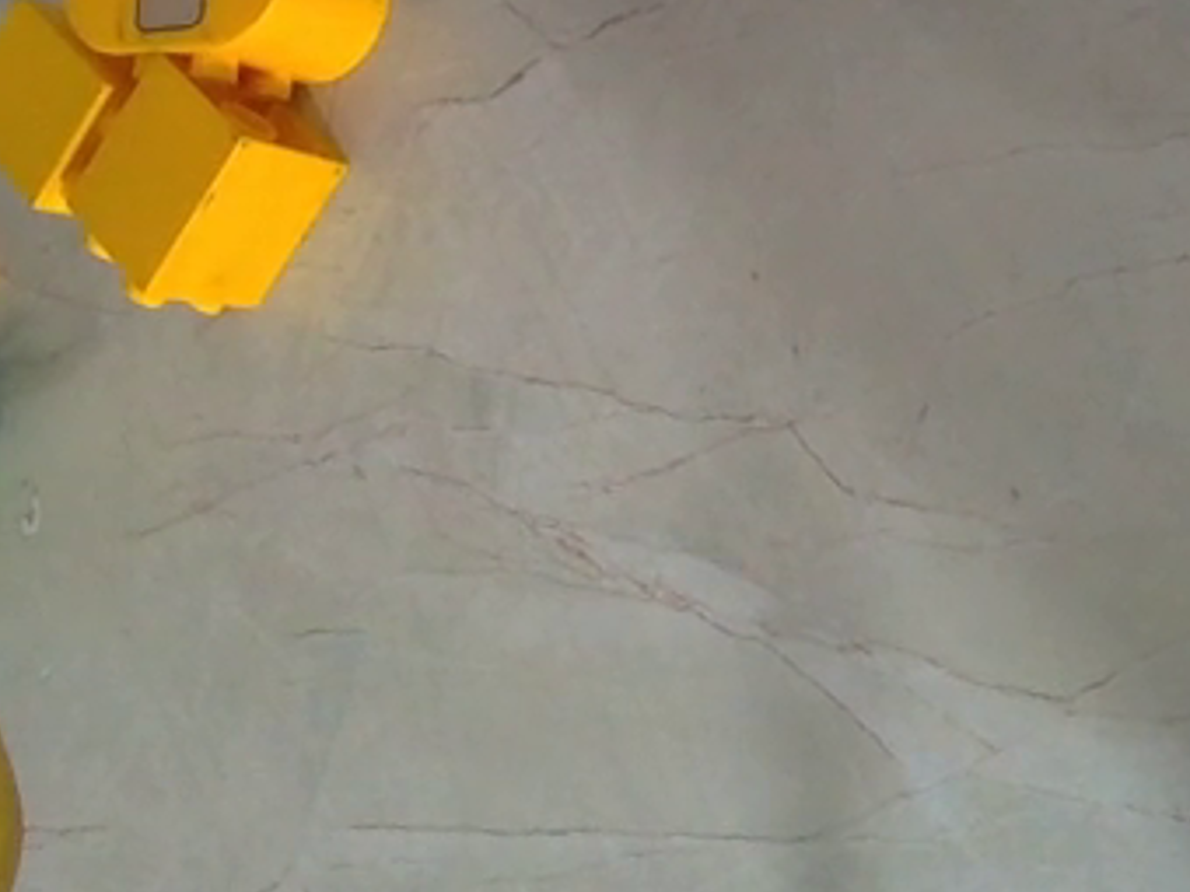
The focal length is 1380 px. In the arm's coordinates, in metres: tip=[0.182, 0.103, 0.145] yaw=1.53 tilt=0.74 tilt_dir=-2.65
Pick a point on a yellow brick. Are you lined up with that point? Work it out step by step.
Yellow brick: pixel (201, 194)
Going straight down, the gripper lands at: (1060, 602)
Gap right in the picture: about -0.152 m
Gap up in the picture: about 0.075 m
Picture right, in the arm's axes = (cos(yaw), sin(yaw)) = (cos(1.53), sin(1.53)) = (0.041, 0.999)
Picture up, in the arm's axes = (-sin(yaw), cos(yaw)) = (-0.999, 0.041)
Move = gap right * picture right + gap up * picture up = -0.152 * (0.041, 0.999) + 0.075 * (-0.999, 0.041) = (-0.081, -0.149) m
Goal = tip + move = (0.182, 0.103) + (-0.081, -0.149) = (0.101, -0.046) m
Length of the move = sqrt((-0.081)^2 + (-0.149)^2) = 0.170 m
Lined up (within 0.02 m)? 0.170 >= 0.02, so no
